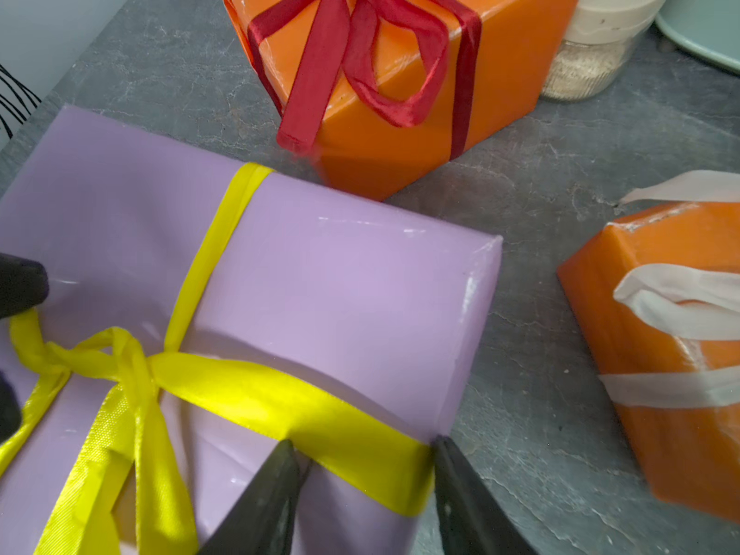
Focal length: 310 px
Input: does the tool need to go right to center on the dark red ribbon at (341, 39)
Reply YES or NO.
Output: NO
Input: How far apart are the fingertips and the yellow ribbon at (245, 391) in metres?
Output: Around 0.041 meters, I'd say.
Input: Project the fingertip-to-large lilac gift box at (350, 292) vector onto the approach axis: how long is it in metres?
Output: Approx. 0.033 meters.
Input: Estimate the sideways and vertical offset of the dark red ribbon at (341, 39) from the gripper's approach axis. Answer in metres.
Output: It's 0.014 meters left and 0.119 meters up.
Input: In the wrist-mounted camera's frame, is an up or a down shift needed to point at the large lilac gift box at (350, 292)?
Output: Move the hand up.
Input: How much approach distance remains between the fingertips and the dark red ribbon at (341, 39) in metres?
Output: I'd say 0.134 meters.
